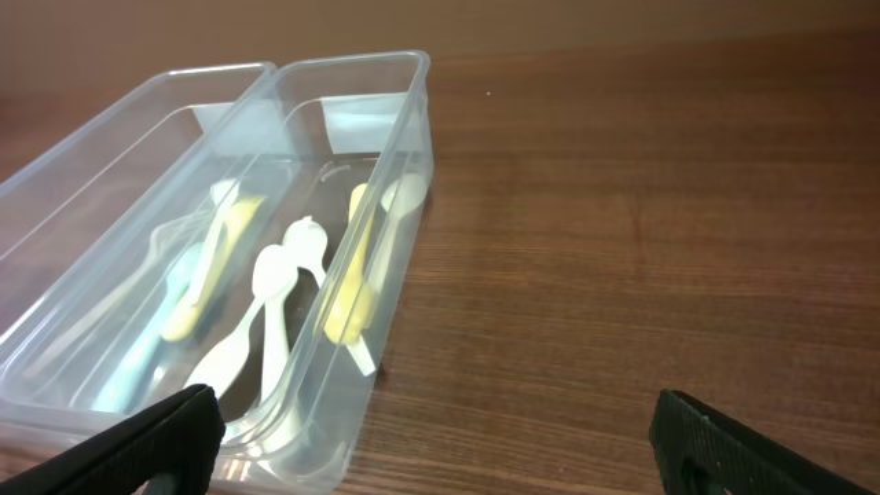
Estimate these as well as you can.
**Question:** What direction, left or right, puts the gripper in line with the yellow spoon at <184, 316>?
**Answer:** Easy: left.

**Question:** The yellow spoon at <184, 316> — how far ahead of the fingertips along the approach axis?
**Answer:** 19.0 centimeters along the approach axis.

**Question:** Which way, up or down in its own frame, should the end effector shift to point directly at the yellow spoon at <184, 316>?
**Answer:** You'd move down.

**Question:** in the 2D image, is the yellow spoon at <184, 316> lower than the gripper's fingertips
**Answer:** No.

